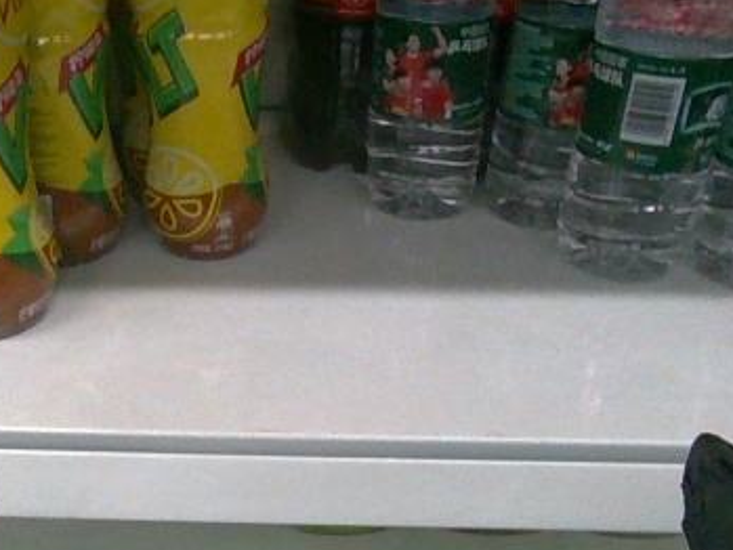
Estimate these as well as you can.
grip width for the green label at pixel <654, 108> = 59 mm.
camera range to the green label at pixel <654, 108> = 379 mm.
